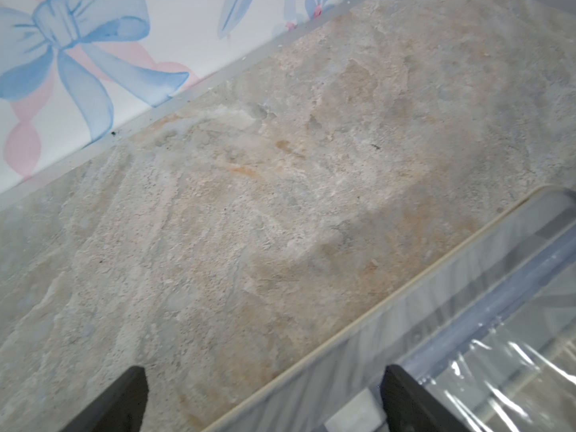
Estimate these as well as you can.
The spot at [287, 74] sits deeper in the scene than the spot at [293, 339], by 11.9 centimeters.
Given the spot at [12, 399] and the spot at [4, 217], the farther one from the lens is the spot at [4, 217].
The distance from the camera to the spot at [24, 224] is 19.5 centimeters.
